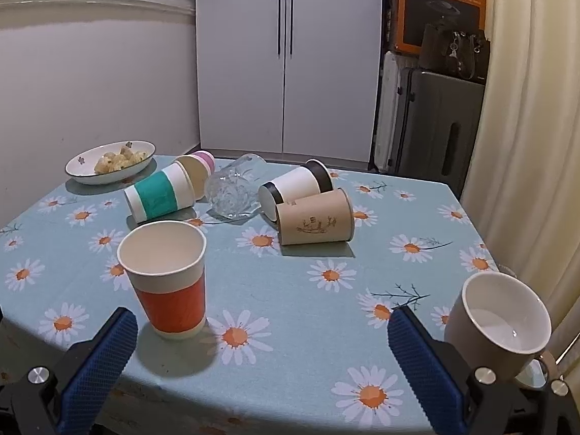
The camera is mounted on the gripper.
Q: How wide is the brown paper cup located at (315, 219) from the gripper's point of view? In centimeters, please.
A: about 5.7 centimeters
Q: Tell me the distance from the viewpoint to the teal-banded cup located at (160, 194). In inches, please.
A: about 16.5 inches
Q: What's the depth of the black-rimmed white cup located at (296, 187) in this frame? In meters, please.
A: about 0.421 meters
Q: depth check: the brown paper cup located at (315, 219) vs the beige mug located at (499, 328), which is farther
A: the brown paper cup
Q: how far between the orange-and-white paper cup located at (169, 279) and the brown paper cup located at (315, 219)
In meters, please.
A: about 0.200 meters
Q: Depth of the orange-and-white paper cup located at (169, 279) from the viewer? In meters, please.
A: about 0.217 meters
